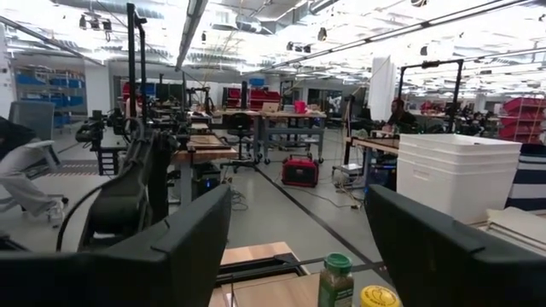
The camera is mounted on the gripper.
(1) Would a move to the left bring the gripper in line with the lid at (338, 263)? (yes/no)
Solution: No
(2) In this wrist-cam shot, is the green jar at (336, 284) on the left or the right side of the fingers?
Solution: Right, as far as I can tell.
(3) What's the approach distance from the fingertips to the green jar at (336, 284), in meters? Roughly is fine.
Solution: Roughly 0.24 m.
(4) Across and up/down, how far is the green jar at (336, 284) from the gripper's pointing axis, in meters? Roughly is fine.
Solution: Move 0.09 m to the right and 0.29 m down.
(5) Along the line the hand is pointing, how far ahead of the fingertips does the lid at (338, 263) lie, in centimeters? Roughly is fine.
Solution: Roughly 25 cm ahead of the tips.
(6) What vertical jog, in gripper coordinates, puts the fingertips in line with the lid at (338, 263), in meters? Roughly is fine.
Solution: The up/down move of the end effector in its own frame that lines it up with the lid at (338, 263) is 0.27 m down.
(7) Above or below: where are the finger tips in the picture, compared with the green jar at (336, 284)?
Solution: The finger tips appear above the green jar at (336, 284) in the picture.
